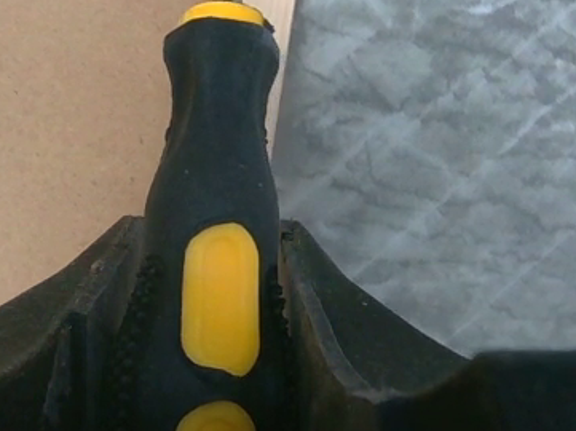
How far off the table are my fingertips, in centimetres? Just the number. 4.5
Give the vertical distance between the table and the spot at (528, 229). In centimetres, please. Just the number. 0.0
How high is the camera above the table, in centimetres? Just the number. 19.0
